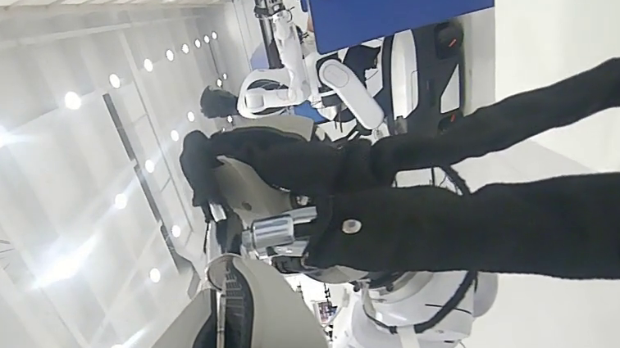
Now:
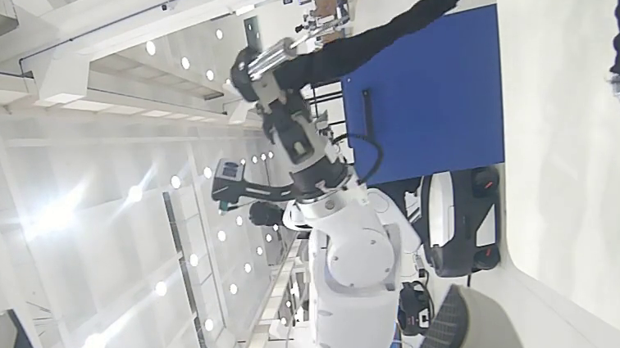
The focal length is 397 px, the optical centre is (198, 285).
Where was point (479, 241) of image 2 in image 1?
[443, 108]
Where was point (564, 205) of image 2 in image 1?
[567, 44]
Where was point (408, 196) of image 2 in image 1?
[368, 68]
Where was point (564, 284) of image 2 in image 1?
[564, 139]
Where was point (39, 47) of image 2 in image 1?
out of view
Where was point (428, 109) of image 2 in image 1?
out of view
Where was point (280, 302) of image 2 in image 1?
hidden
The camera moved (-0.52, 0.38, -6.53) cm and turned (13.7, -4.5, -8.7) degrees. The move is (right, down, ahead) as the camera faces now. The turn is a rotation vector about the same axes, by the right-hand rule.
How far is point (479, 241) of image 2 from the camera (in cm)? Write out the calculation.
Same point in image 1: (443, 108)
Lens distortion: small
Corrected for the turn = (443, 108) rotated by (-13.7, 4.5, 8.7) degrees = (488, 246)
Disparity in x = 488 - 479 = 9 px, too small to triangulate
Estimated depth ≈ 197.4 cm
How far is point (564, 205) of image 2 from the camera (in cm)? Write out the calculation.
Same point in image 1: (567, 44)
Lens distortion: too large to triangulate
Estimated depth ≈ 43.4 cm
